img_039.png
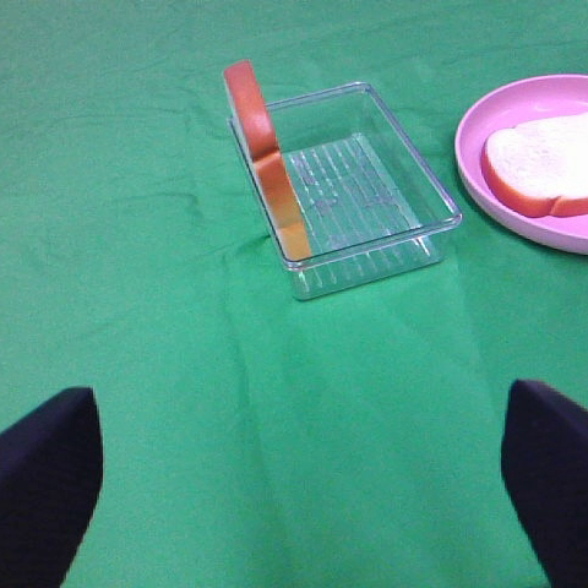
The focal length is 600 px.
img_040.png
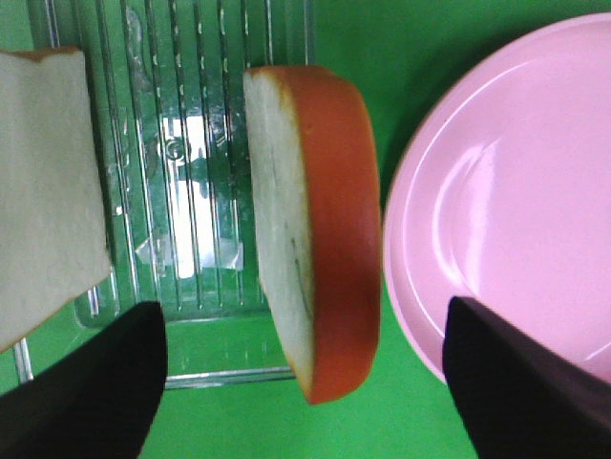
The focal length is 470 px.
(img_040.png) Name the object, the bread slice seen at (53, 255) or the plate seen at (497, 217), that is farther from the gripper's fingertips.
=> plate
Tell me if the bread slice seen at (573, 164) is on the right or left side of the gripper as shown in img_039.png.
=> right
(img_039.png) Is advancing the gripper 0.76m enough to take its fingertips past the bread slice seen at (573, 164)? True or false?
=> true
